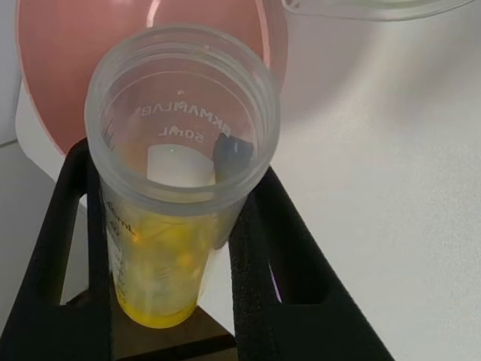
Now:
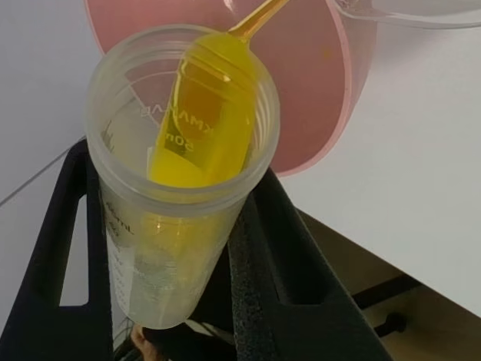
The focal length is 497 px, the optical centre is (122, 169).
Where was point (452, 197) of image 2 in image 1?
hidden
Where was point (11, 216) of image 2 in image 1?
out of view
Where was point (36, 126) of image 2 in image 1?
out of view
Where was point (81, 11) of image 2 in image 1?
out of view
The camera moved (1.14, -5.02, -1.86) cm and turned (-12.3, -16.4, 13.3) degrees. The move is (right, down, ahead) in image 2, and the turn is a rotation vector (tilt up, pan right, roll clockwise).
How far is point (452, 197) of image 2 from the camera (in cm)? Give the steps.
Same point in image 1: hidden, so can't triangulate
Estimated depth ≈ 27.3 cm
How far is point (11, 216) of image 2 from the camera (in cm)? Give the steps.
Same point in image 1: out of view, so can't triangulate
Estimated depth ≈ 41.5 cm
